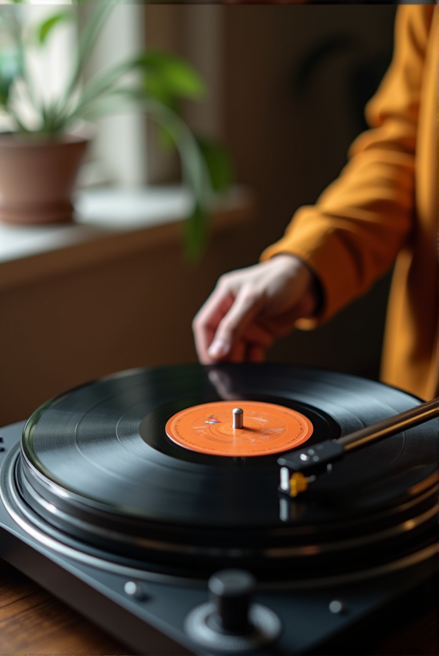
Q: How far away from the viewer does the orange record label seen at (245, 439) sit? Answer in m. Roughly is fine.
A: 0.79
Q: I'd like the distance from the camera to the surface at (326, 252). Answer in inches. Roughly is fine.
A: 40
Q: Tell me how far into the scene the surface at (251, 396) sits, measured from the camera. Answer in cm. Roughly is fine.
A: 86
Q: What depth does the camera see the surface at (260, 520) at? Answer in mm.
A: 687
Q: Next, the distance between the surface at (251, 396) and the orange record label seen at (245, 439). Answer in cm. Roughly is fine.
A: 7
